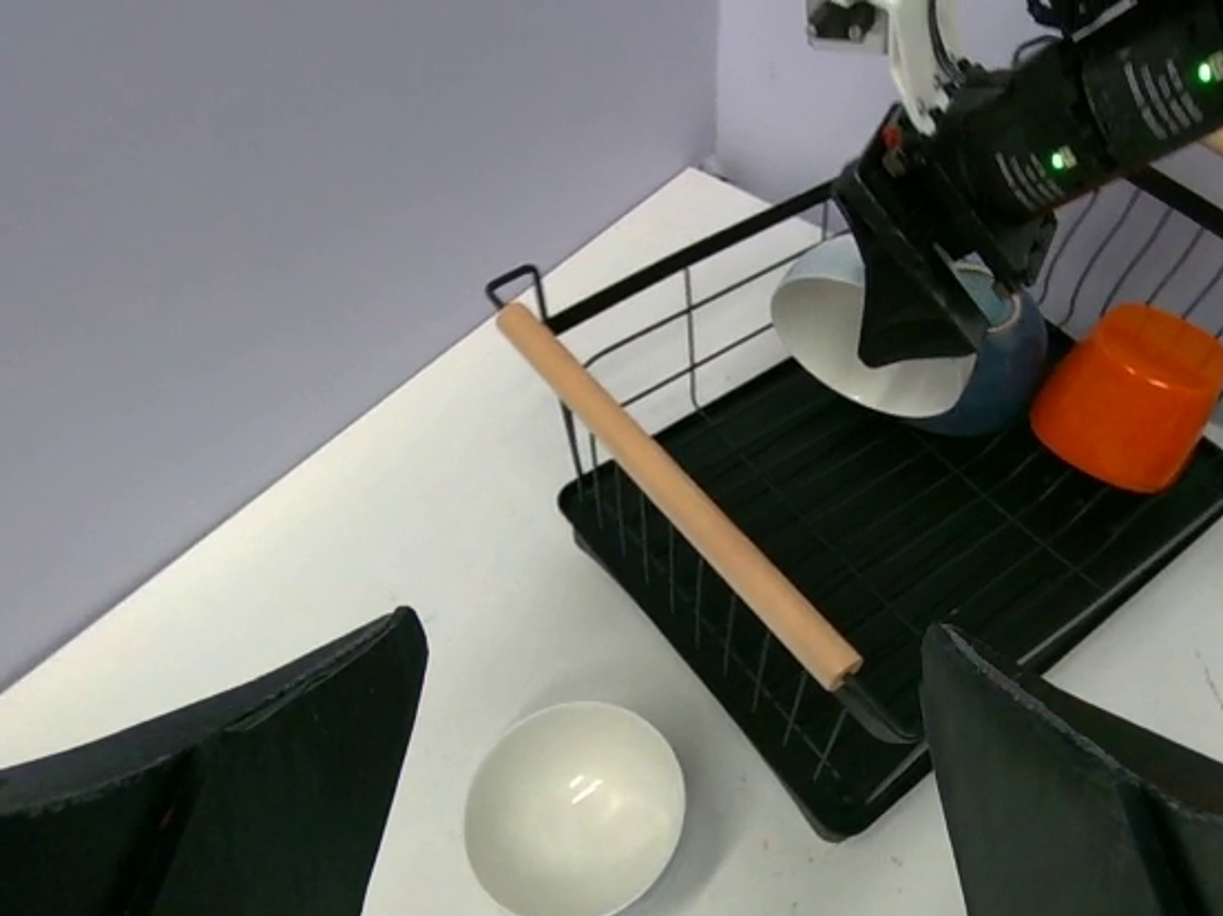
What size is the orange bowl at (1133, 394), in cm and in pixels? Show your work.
Actual size ≈ 11.6 cm
Edges: (1090, 473), (1169, 315)
Apparent size = √((1169 - 1090)² + (473 - 315)²) = 177 px
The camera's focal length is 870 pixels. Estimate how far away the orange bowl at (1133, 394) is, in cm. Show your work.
Depth = focal length · actual size / apparent size = 870 · 11.6 / 177 = 57.0 cm
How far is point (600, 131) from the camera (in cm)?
74.7
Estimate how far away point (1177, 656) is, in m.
0.60
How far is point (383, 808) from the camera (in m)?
0.13
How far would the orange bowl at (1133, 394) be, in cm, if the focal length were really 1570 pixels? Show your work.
Depth = focal length · actual size / apparent size = 1570 · 11.6 / 177 = 102.9 cm
